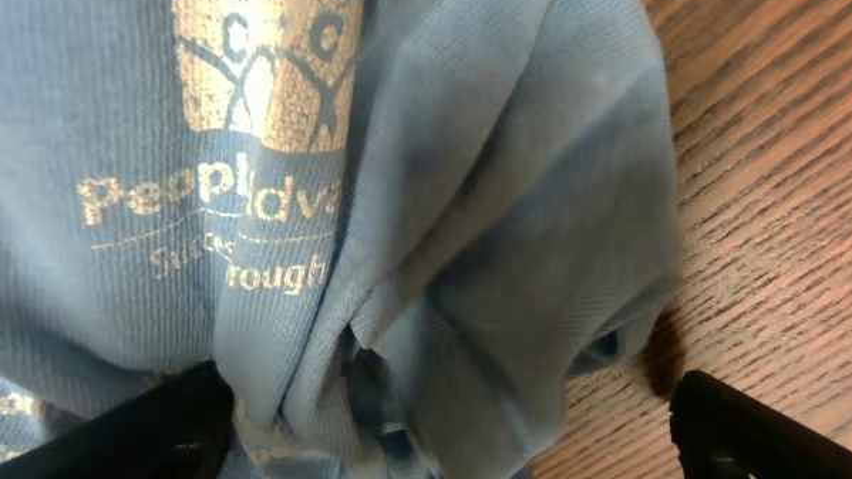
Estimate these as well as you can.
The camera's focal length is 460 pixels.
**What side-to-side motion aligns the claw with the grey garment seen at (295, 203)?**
2.4 centimeters to the left.

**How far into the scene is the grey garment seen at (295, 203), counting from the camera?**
7.1 centimeters.

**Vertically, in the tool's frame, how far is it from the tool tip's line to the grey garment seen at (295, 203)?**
4.4 centimeters up.

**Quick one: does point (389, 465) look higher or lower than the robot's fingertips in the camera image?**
Lower.

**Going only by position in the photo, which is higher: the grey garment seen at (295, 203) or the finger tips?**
The grey garment seen at (295, 203).

